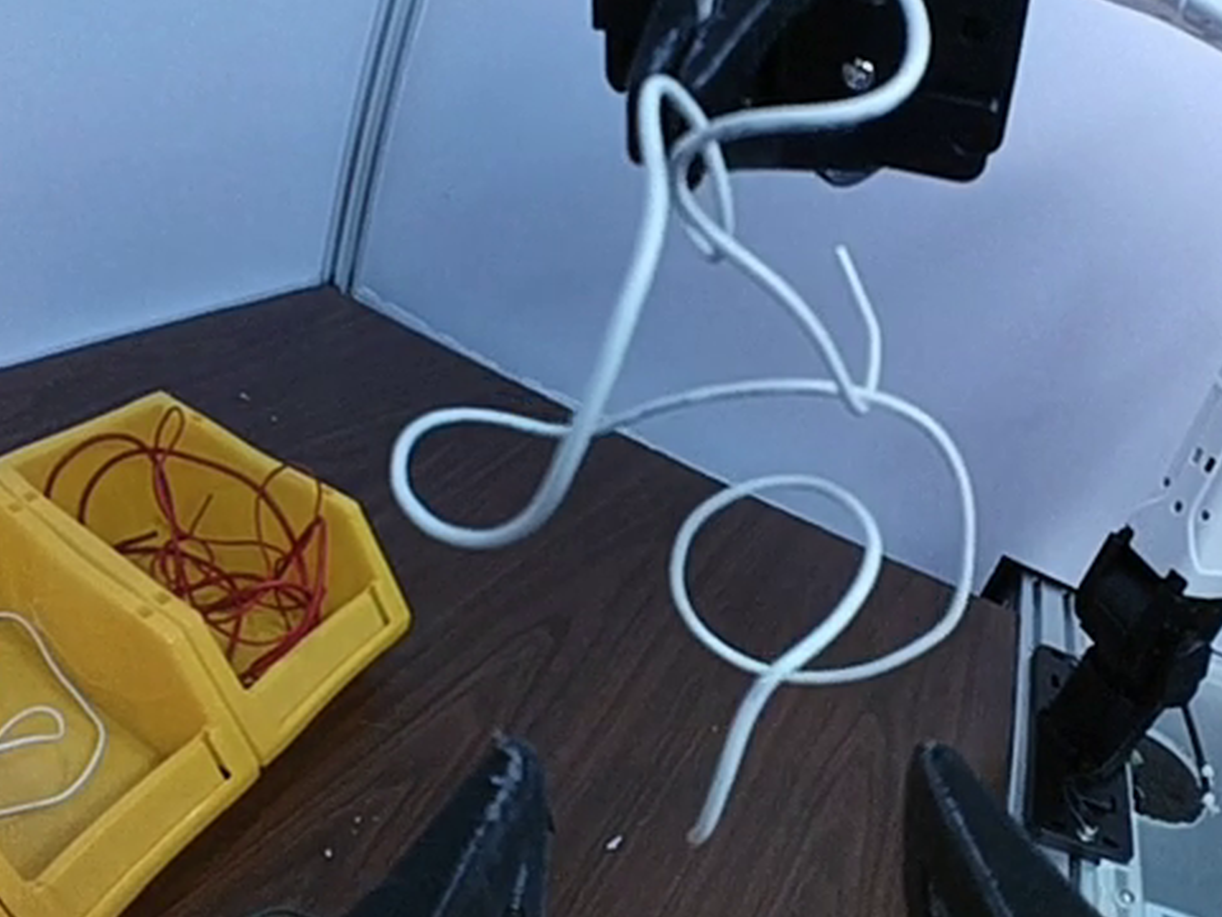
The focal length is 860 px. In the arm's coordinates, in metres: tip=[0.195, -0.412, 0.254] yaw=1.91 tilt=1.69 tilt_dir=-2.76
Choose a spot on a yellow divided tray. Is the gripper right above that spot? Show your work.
Yellow divided tray: at (273, 704)
Where the gripper would land: below the image
Error right in the image ≈ -0.130 m
Error up in the image ≈ 0.163 m
Image right, in the arm's axes = (cos(yaw), sin(yaw)) = (cos(1.91), sin(1.91)) = (-0.333, 0.943)
Image up, in the arm's axes = (-sin(yaw), cos(yaw)) = (-0.943, -0.333)
Move = error right × image right + error up × image up = -0.130 × (-0.333, 0.943) + 0.163 × (-0.943, -0.333) = (-0.110, -0.177) m
New position = tip + move = (0.195, -0.412) + (-0.110, -0.177) = (0.085, -0.589) m
Distance to move = √((-0.110)² + (-0.177)²) = 0.208 m
Lined up (within 0.02 m)? 0.208 ≥ 0.02, so no
